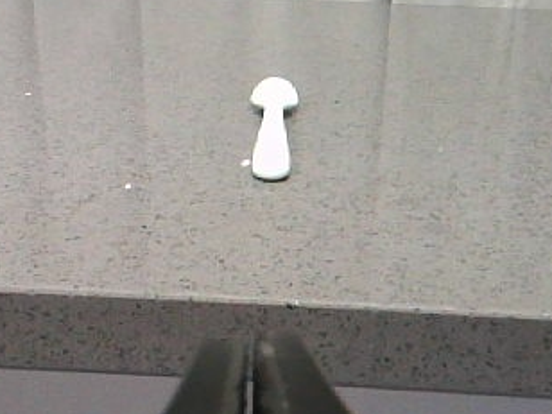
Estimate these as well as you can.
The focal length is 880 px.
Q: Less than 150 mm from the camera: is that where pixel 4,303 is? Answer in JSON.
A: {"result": false}
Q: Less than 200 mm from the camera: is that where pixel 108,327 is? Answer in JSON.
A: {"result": false}
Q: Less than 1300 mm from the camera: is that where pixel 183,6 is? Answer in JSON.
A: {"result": true}
